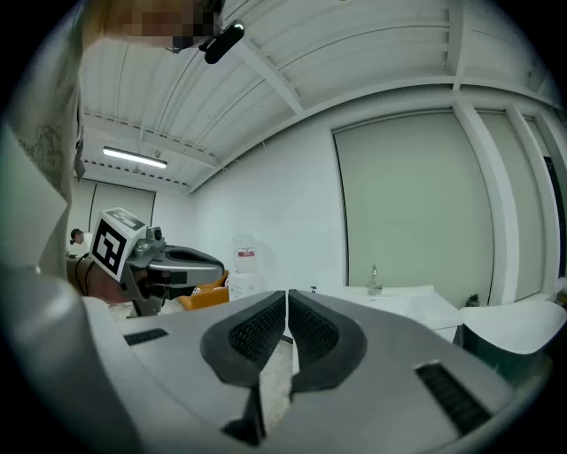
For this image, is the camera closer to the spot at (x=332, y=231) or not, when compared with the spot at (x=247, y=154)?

Yes

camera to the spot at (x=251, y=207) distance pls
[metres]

About 1.87 m

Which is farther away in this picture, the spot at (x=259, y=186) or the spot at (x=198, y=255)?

The spot at (x=259, y=186)

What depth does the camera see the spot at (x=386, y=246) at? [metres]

About 1.04 m

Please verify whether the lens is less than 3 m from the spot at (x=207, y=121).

Yes

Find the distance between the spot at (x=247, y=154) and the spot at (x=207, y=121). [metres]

About 0.82 m

